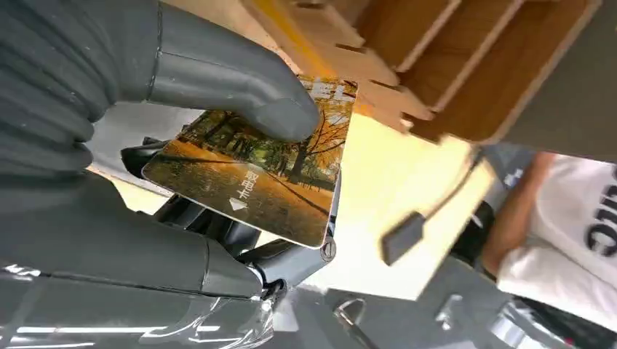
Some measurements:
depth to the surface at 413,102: 15 cm
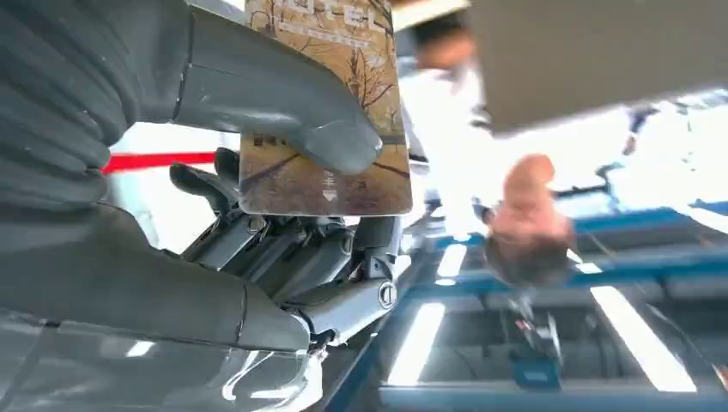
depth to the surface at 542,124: 36 cm
